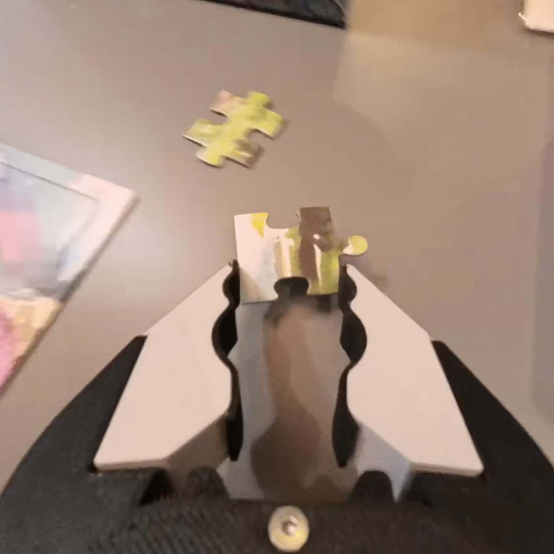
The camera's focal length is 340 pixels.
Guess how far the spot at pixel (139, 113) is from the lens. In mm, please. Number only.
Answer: 229
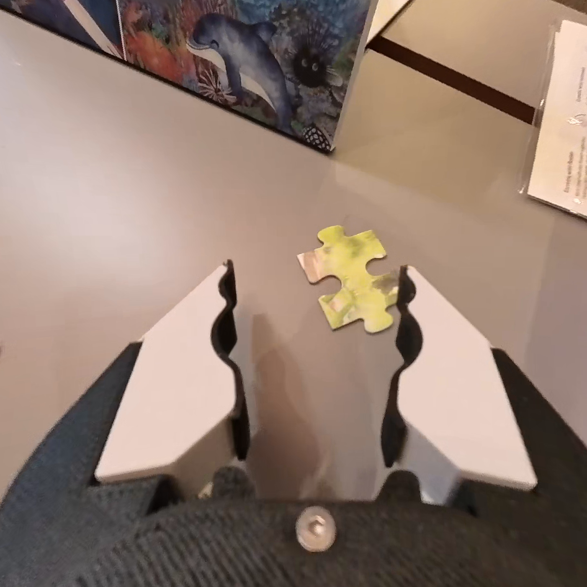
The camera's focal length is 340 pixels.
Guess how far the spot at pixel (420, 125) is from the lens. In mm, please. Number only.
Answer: 225
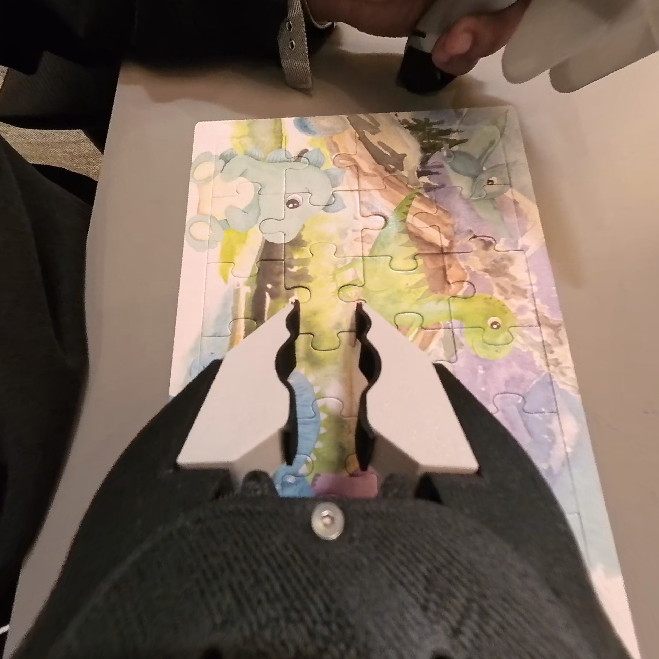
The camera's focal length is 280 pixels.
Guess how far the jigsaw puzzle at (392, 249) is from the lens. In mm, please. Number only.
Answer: 165
